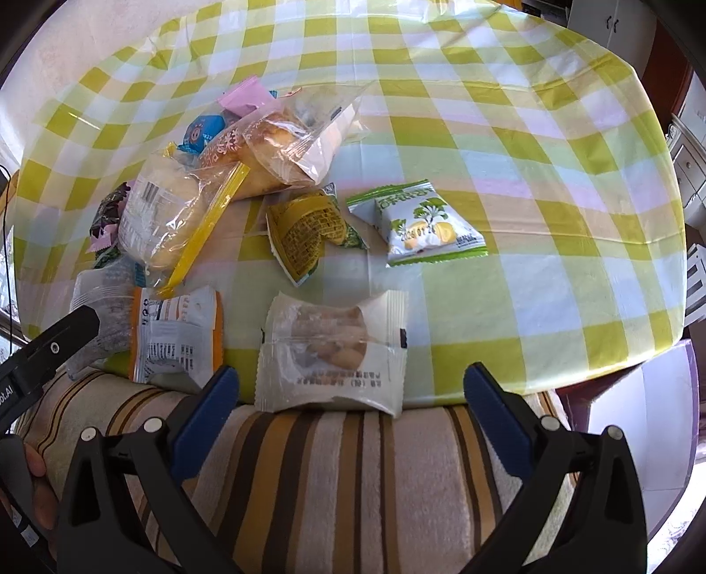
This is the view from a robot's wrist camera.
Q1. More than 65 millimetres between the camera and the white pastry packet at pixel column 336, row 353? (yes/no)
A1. Yes

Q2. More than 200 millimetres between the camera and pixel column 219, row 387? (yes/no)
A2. No

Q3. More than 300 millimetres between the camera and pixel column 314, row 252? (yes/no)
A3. No

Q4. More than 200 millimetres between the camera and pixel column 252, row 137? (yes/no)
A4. No

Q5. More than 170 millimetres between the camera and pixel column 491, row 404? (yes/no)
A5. No

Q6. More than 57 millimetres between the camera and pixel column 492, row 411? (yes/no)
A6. Yes

